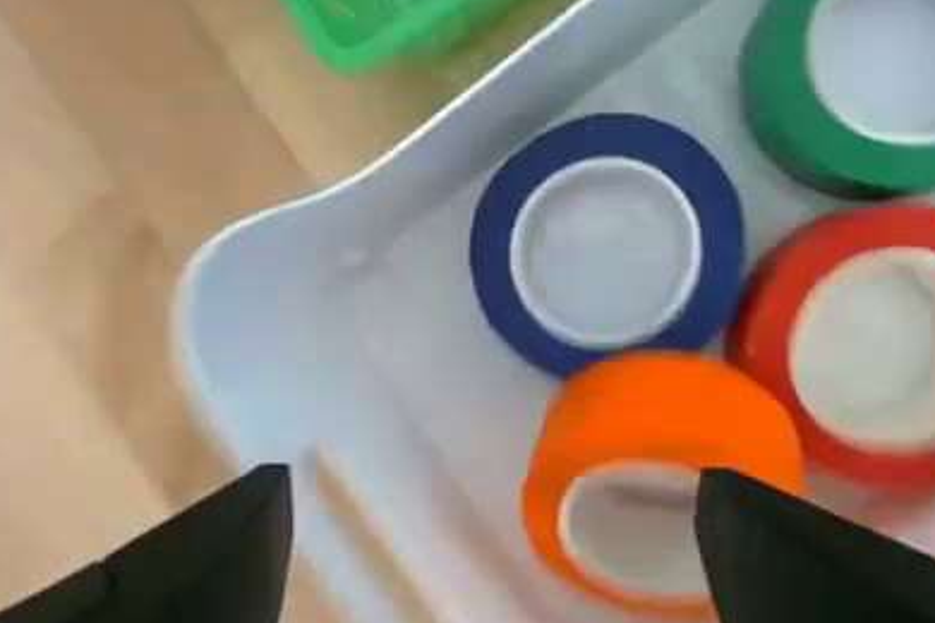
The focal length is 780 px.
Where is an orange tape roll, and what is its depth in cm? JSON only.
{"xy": [658, 418], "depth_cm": 15.6}
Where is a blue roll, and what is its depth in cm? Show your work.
Location: (631, 142)
Edges: (470, 269), (743, 211)
Span in pixels = √((743 - 470)² + (269 - 211)²) = 279 px
Physical span ≈ 6.1 cm
Depth = focal length × physical span / span in pixels = 780 × 6.1 / 279 = 17.1 cm
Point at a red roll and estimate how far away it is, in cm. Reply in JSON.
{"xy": [914, 446], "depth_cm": 16.6}
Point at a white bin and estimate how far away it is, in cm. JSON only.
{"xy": [344, 360], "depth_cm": 22.0}
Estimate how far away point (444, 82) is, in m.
0.206
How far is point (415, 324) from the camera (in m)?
0.214
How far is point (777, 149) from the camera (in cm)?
17.6
